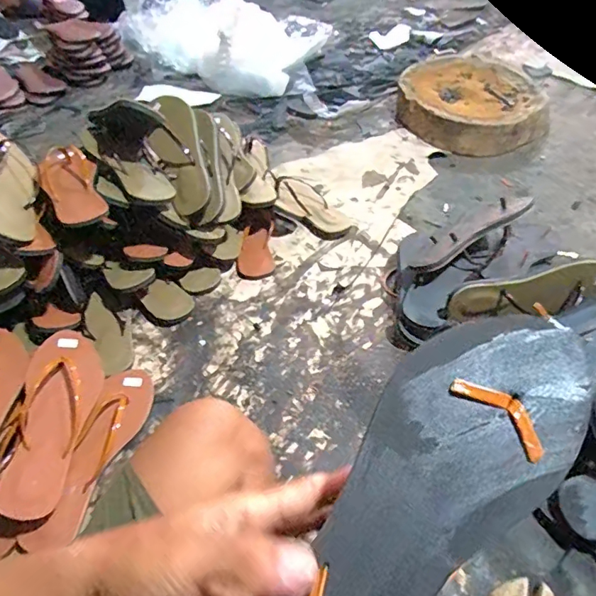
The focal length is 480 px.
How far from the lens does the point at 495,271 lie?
782mm

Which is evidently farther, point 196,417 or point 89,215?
point 89,215

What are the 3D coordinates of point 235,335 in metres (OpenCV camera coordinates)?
(-0.104, 0.062, 0.785)

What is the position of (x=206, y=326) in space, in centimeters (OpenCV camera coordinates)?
(-15.2, 4.7, 79.4)

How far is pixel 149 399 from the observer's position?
2.314ft

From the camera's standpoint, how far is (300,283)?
2.804 feet

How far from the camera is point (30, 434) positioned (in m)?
0.59

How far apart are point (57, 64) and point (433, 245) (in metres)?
1.22

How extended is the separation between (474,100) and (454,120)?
0.11m

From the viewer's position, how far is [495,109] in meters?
1.12

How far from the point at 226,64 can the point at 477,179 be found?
750mm

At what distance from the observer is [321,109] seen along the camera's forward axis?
1.34m

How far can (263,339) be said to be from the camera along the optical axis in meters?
0.77

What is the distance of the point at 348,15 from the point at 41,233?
1.79m

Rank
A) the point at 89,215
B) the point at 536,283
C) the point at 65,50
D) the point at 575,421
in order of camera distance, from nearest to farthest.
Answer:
the point at 575,421 → the point at 89,215 → the point at 536,283 → the point at 65,50

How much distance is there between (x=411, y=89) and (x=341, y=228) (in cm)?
50.9

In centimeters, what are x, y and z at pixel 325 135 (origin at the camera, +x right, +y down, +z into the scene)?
(7.0, -41.3, 121.1)

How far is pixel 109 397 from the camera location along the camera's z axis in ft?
2.24

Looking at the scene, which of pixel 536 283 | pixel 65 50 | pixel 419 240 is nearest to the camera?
pixel 536 283

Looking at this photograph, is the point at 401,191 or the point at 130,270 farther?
the point at 401,191

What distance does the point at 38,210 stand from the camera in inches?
27.88

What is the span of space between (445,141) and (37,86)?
1.12 metres

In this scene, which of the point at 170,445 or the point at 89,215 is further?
the point at 89,215
